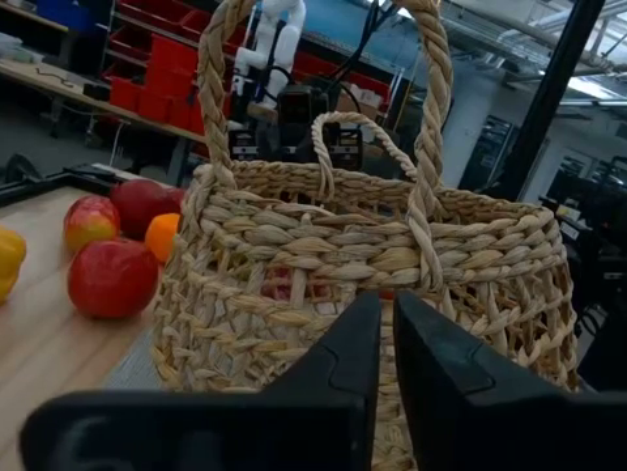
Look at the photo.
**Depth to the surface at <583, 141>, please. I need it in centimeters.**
467.6

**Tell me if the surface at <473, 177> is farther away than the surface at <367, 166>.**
yes

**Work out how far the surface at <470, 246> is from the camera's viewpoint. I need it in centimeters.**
16.1

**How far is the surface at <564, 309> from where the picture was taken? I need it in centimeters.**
19.1

